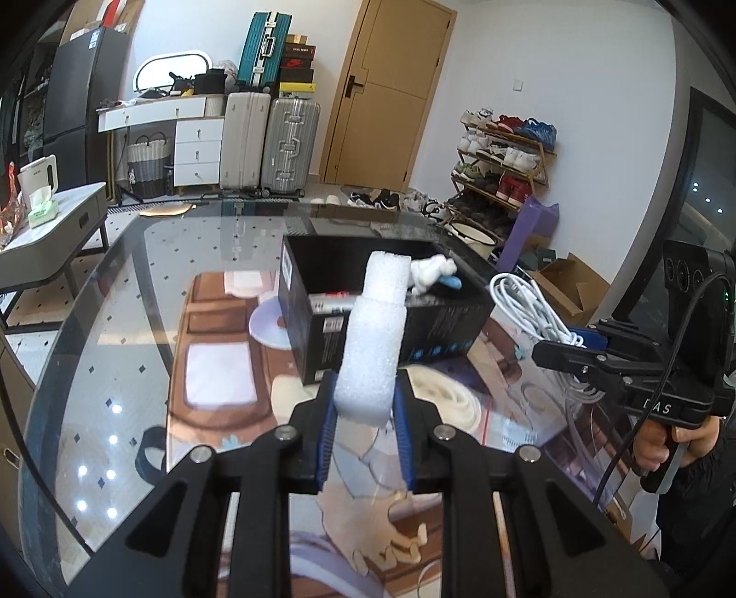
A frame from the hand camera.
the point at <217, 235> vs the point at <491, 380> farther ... the point at <217, 235>
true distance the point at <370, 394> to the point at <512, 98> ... 230 cm
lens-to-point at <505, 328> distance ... 35 cm
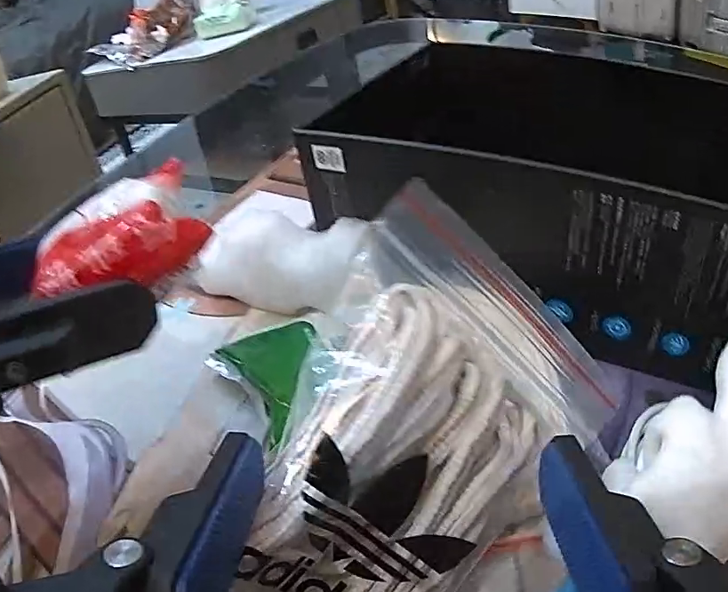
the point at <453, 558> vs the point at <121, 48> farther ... the point at <121, 48>
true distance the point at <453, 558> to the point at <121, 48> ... 148 cm
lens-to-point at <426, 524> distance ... 11 cm
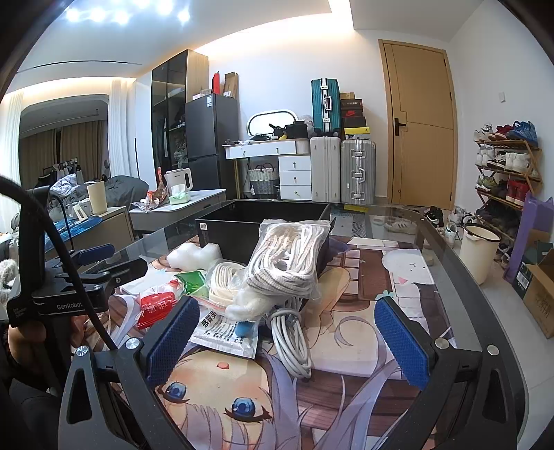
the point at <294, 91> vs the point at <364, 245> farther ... the point at <294, 91>
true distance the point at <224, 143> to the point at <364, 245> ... 244 cm
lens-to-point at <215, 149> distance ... 224 cm
